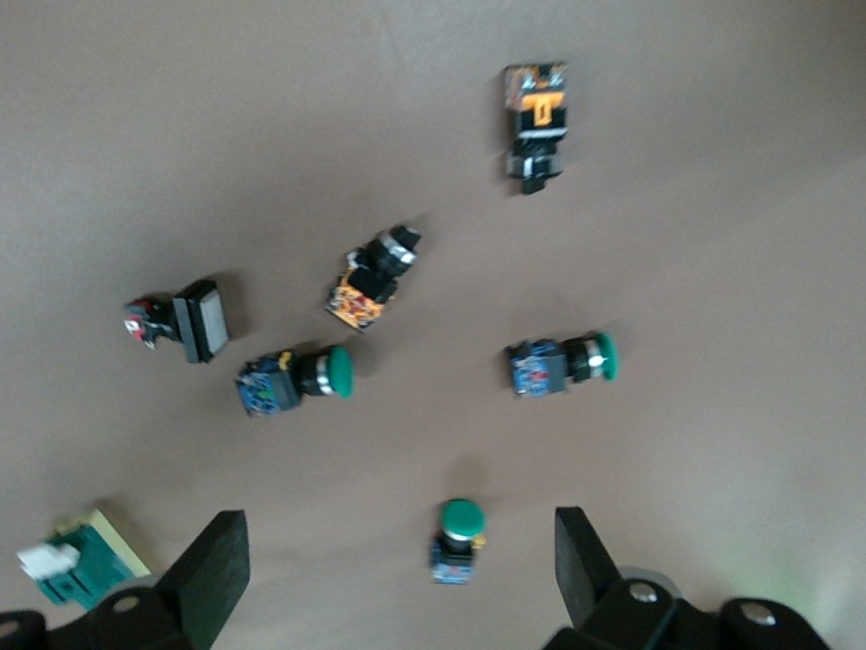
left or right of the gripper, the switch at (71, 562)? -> left
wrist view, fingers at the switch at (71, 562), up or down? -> down
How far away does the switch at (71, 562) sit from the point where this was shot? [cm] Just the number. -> 40.4
